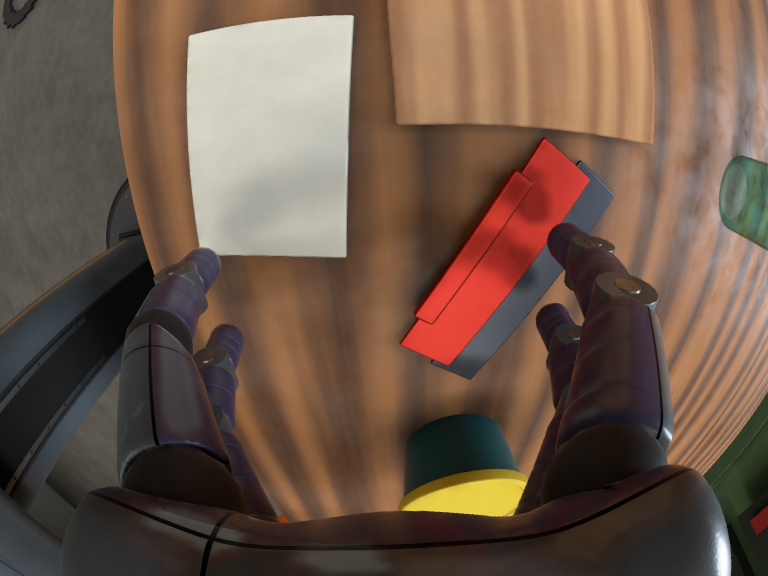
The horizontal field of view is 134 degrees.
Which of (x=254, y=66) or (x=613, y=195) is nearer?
(x=254, y=66)

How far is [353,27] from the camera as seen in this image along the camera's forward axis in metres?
0.12

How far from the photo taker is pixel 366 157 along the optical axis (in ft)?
0.51

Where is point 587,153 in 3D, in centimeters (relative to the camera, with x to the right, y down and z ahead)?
(11.7, -7.7, 15.3)

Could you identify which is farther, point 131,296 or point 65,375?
point 131,296

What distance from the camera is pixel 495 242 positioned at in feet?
0.57

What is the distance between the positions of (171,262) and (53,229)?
1.53 metres

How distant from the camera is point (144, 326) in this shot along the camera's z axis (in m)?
0.07

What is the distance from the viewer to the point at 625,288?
0.247 feet

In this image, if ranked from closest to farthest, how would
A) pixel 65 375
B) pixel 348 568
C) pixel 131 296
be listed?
pixel 348 568 → pixel 65 375 → pixel 131 296

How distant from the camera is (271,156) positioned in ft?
0.50

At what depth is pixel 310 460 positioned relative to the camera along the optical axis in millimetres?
275

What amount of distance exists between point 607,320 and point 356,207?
13.3cm

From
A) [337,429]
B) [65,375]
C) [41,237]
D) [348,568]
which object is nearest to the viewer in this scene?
[348,568]

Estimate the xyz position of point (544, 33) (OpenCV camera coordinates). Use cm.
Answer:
(8.1, -12.8, 11.7)

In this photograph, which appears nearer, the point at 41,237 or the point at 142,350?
the point at 142,350

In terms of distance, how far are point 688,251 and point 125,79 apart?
410 mm

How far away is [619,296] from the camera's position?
72 mm

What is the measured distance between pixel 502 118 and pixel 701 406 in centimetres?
48.6

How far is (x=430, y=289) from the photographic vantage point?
0.600 ft

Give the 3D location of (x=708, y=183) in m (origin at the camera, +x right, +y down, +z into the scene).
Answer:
(0.248, -0.080, 0.154)

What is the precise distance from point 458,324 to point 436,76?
140 millimetres

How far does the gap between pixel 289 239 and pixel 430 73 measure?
0.11 metres
